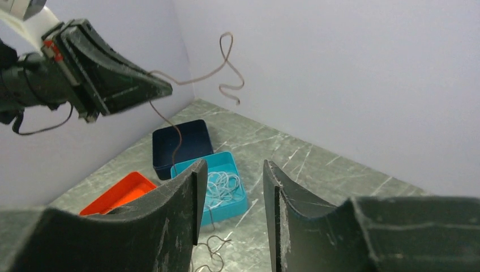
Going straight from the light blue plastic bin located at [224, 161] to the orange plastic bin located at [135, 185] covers 27.7 centimeters.
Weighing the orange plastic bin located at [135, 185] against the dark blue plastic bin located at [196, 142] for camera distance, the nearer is the orange plastic bin.
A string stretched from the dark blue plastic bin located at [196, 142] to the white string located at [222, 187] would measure 22.5 centimeters.
